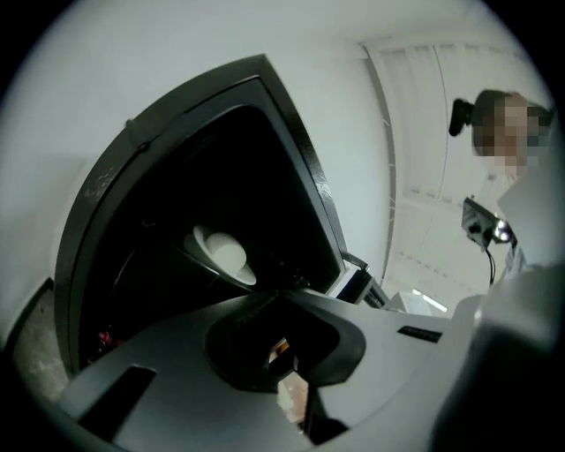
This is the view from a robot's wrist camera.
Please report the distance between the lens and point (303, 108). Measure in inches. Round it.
21in
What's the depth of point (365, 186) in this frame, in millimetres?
1073mm
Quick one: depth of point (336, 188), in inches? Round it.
34in
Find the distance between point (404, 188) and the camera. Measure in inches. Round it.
55in
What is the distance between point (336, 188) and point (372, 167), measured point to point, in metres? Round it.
0.57m
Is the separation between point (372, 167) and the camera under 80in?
yep
